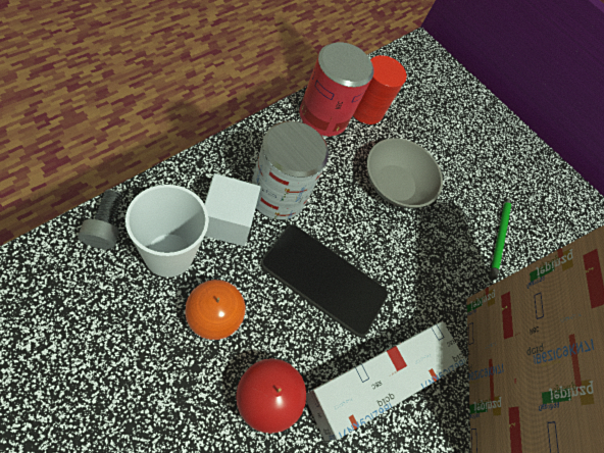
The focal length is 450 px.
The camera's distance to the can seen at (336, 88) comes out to 564 mm.
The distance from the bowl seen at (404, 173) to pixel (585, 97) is 321 mm.
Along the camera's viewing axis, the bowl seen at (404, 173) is 651 mm out.
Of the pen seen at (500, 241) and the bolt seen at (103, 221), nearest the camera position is the bolt.
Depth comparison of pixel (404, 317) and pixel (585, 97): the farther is pixel (585, 97).
